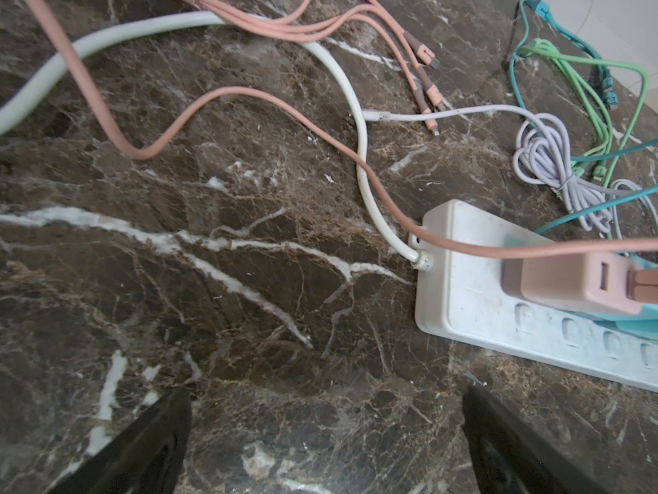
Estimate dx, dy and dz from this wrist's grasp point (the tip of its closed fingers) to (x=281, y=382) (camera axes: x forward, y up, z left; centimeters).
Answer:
(4.9, -1.5, 2.3)

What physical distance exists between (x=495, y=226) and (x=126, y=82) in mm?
234

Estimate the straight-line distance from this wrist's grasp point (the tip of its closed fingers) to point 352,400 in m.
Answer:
0.068

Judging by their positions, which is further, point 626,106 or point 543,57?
point 626,106

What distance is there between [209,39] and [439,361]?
242 mm

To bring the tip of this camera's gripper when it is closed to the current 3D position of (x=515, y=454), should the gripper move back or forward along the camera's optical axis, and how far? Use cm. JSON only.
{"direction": "back", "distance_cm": 2.4}

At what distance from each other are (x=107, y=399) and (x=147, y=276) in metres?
0.051

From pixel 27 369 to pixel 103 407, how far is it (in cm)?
3.2

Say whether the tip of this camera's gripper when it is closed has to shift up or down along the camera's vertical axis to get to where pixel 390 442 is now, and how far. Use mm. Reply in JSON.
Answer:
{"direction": "down", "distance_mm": 52}

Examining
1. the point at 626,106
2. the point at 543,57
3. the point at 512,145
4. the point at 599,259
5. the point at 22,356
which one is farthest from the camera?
the point at 626,106

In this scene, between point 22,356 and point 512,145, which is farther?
point 512,145

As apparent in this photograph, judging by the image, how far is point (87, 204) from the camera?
0.431ft

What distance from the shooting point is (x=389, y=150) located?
8.06 inches

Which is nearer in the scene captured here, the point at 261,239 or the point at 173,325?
the point at 173,325

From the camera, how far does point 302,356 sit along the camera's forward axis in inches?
5.91

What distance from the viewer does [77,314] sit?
0.121m

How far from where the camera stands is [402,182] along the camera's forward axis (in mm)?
202

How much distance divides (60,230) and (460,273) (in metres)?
0.206

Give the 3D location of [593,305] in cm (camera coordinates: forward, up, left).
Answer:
(13.7, -2.7, -13.0)

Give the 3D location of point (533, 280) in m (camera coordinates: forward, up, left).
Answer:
(0.153, -0.017, -0.113)

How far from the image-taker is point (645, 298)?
0.421 feet

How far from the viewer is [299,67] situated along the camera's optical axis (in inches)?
7.60

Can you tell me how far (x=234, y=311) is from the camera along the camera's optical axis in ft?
0.470

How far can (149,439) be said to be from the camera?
0.073 m

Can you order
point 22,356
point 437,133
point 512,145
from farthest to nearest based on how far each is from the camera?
point 512,145, point 437,133, point 22,356

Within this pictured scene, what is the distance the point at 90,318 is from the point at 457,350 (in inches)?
8.16

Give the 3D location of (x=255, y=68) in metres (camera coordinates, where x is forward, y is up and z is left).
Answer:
(0.181, 0.110, 0.048)
